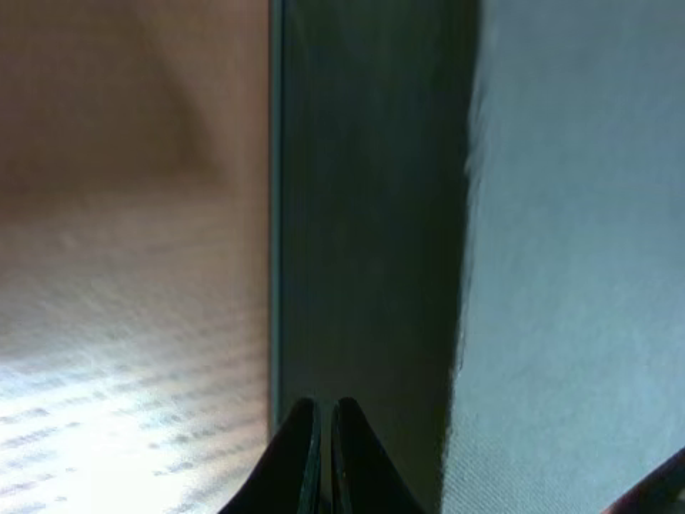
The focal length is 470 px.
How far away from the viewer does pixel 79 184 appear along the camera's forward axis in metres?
0.119

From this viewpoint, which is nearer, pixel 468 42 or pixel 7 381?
pixel 468 42

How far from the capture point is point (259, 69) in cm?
14.1

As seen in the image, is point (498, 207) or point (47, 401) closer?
point (498, 207)

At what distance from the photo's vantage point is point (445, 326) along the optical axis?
0.095 meters

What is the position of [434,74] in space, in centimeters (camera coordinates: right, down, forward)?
(1.8, -3.5, 9.0)

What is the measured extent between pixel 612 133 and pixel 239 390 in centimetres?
13.4

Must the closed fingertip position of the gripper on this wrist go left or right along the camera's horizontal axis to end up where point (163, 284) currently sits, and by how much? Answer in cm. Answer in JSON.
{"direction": "left", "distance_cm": 4.9}

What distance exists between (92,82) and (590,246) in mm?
132

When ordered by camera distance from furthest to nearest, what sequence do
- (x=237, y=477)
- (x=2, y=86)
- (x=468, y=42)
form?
(x=237, y=477) > (x=2, y=86) > (x=468, y=42)

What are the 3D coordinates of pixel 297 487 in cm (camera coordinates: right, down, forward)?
(-0.6, 3.0, 6.0)

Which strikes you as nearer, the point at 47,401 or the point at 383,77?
the point at 383,77

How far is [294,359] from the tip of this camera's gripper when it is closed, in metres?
0.059

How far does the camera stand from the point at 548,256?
0.349 ft

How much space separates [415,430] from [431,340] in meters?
0.022

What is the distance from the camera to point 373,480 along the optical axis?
0.200 feet

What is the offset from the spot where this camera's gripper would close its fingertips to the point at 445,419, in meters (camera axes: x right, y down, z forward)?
(0.027, 0.000, 0.004)

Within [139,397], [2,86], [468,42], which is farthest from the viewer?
[139,397]

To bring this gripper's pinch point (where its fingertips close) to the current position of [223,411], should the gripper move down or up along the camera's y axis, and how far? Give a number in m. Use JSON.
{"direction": "down", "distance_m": 0.020}

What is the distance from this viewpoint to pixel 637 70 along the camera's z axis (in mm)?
110

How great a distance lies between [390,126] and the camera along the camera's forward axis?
10.1 centimetres

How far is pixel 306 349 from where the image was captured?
143 mm

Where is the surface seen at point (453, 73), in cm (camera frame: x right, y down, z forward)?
(2.1, -3.4, 8.7)

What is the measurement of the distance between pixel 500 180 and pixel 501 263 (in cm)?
1.7

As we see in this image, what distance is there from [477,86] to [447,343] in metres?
0.050

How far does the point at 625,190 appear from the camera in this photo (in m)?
0.119

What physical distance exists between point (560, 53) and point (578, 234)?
0.041m
